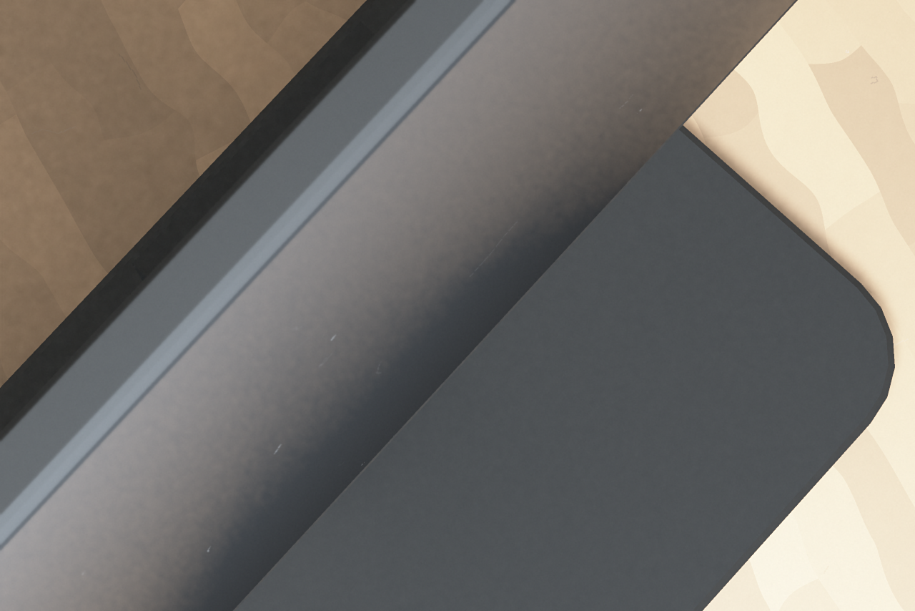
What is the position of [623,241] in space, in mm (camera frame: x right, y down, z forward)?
(43, -16, 756)

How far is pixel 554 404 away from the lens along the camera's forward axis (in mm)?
749

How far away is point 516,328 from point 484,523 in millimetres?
50

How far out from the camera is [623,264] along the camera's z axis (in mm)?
755

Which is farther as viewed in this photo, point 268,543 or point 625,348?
point 625,348

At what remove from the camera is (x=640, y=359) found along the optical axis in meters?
0.751

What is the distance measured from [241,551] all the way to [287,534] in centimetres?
5.2

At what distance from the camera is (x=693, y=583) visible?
0.742 m

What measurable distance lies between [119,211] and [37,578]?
37.9 centimetres

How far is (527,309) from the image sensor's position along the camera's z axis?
75.3cm

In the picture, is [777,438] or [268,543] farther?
[777,438]

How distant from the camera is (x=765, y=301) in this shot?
29.67 inches

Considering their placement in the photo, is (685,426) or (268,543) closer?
(268,543)

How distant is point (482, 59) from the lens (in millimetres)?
378

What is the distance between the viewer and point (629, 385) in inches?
29.53

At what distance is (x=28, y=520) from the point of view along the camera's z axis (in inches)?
13.98

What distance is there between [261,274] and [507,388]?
391 mm

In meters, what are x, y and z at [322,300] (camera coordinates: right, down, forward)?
(-0.019, -0.001, 0.419)

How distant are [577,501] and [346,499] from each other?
58 millimetres

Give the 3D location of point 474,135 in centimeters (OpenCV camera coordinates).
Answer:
(0.2, -2.4, 42.1)

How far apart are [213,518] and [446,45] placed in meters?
0.167
